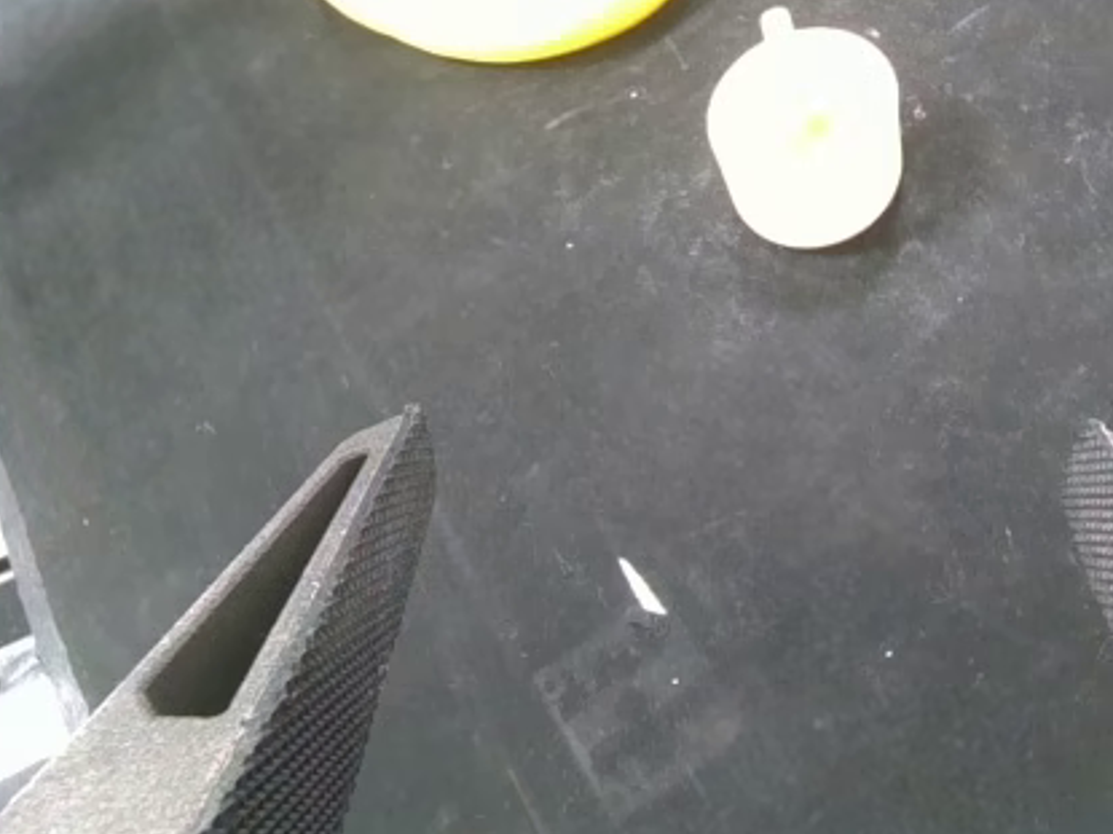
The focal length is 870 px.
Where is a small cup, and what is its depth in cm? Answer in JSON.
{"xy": [811, 140], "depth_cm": 25.4}
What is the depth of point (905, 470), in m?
0.250
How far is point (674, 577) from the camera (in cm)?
26.1
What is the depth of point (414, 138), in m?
0.346
